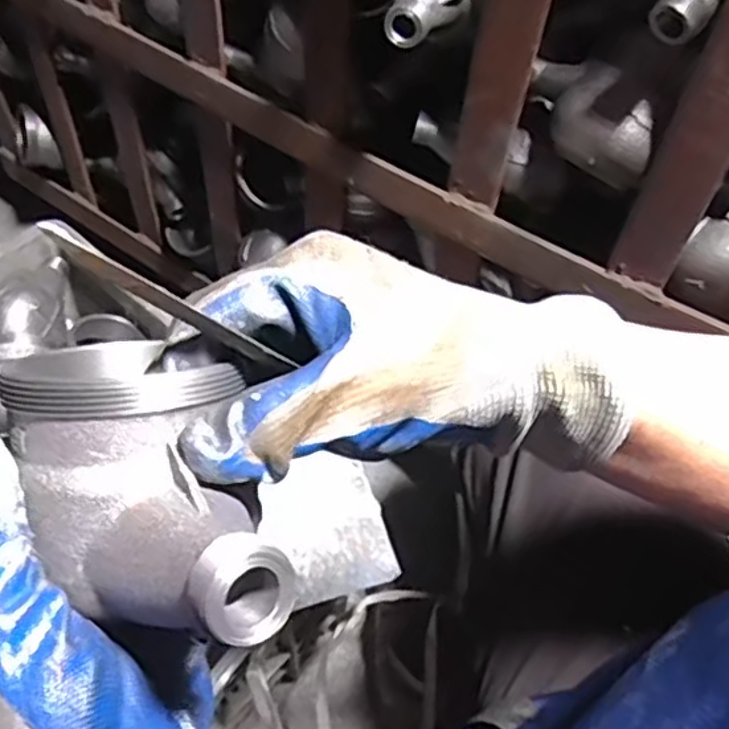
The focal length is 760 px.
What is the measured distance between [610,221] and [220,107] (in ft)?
1.12

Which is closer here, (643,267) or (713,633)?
(713,633)

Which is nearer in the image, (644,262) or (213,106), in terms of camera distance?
(644,262)

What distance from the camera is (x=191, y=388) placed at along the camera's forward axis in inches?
9.07

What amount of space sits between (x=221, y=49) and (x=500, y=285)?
0.997 feet

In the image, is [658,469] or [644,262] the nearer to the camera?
[658,469]

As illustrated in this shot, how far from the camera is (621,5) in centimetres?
44.3

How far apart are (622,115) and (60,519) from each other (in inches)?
15.10

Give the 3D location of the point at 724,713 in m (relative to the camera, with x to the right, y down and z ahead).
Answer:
(0.100, 0.097, 0.216)

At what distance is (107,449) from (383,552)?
0.41 meters

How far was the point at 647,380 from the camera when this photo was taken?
10.49 inches

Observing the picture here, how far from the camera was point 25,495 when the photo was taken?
223 mm

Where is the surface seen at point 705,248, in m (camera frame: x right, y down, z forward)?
(0.220, -0.075, 0.485)

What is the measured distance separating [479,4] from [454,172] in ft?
0.41

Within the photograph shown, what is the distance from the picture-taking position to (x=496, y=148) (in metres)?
0.52

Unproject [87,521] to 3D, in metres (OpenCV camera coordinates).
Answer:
(-0.079, 0.045, 0.219)

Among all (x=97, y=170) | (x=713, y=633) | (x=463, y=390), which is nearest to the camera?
(x=463, y=390)

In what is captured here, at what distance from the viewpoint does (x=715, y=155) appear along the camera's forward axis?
43.4cm

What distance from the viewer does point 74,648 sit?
213 millimetres

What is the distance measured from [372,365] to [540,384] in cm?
5.8

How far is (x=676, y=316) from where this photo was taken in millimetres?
517

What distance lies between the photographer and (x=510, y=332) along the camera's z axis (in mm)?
247

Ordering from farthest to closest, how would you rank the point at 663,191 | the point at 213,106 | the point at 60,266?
1. the point at 60,266
2. the point at 213,106
3. the point at 663,191
